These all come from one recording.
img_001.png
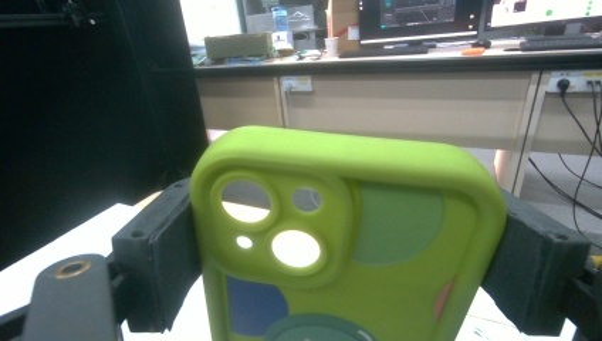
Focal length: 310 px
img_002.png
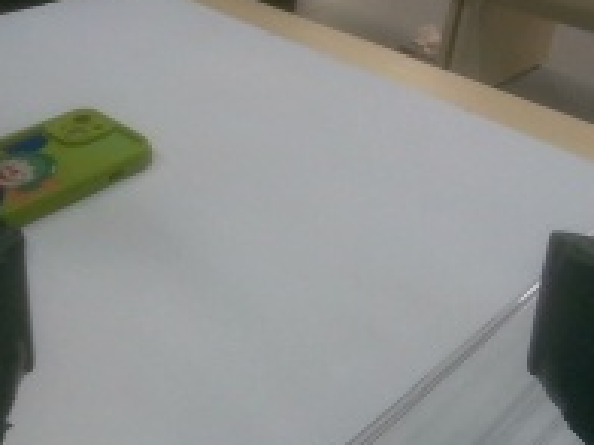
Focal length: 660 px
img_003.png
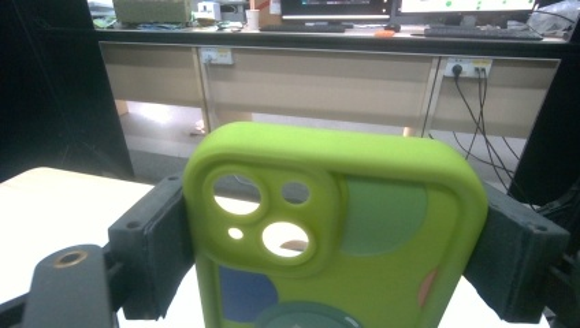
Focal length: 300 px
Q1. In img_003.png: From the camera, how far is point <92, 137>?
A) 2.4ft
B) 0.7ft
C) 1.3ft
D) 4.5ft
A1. D)

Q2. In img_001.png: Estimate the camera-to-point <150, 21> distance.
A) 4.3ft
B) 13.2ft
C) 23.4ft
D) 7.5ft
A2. A)

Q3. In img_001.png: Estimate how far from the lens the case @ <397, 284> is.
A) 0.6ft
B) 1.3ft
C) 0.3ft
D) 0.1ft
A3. C)

